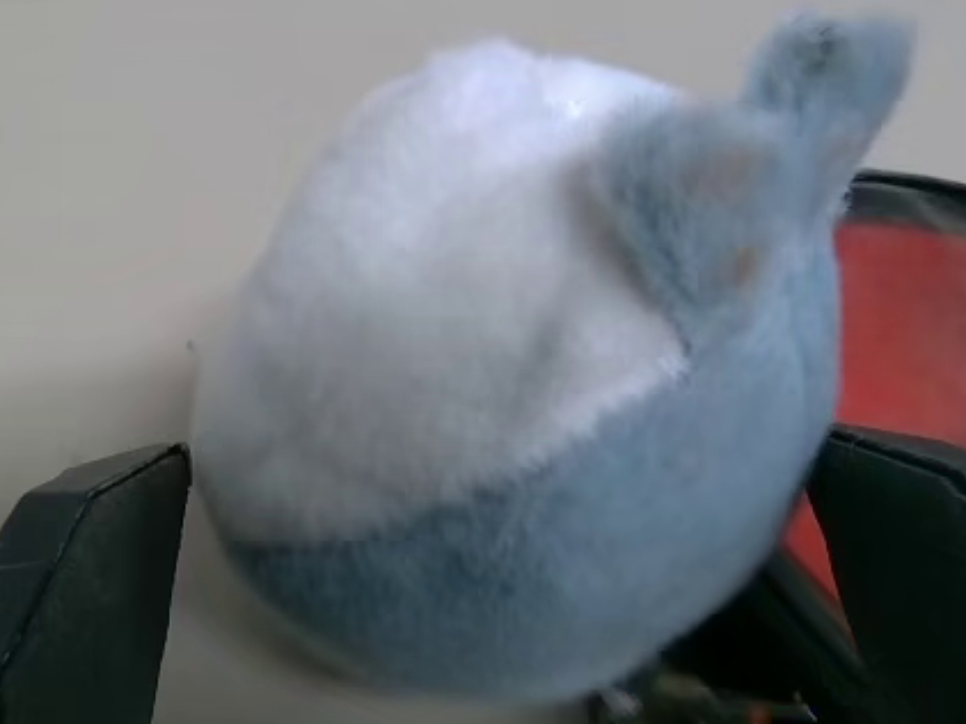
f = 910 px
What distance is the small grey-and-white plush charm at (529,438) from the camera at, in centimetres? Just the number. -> 7.0
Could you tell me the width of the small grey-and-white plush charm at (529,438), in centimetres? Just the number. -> 6.1
